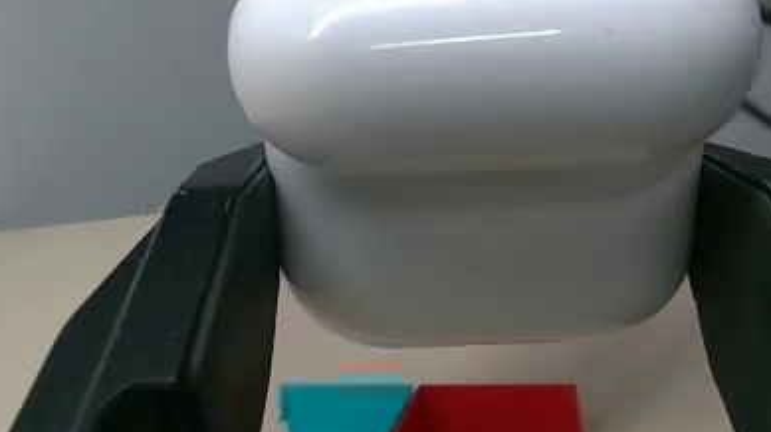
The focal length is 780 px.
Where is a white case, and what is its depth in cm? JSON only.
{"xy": [484, 123], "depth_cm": 7.2}
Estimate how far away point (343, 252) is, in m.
0.088
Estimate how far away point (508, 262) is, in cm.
8.8
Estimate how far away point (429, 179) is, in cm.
8.3
